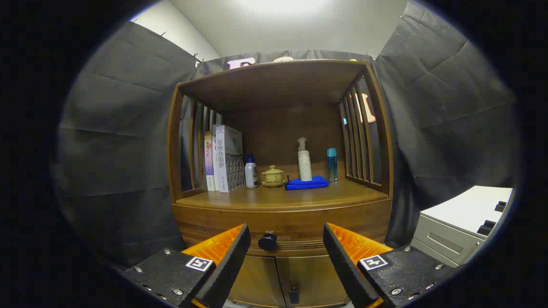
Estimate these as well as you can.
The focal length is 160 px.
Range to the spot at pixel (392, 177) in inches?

about 10.2 inches

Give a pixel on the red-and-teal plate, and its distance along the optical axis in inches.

I can't answer that: there isn't a red-and-teal plate in the photo.

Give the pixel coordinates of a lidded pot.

(273, 175)

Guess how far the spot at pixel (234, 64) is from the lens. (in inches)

about 48.8 inches

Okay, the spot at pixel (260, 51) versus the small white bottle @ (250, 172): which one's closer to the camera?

the small white bottle @ (250, 172)

